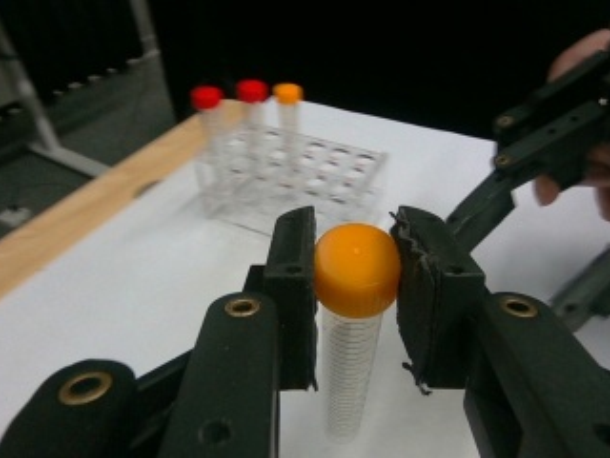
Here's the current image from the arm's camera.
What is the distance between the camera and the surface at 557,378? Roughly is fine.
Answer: About 5 cm.
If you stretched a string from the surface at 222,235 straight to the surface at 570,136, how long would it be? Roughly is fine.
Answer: The distance is about 29 cm.
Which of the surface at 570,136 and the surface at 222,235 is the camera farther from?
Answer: The surface at 222,235 lies farther out.
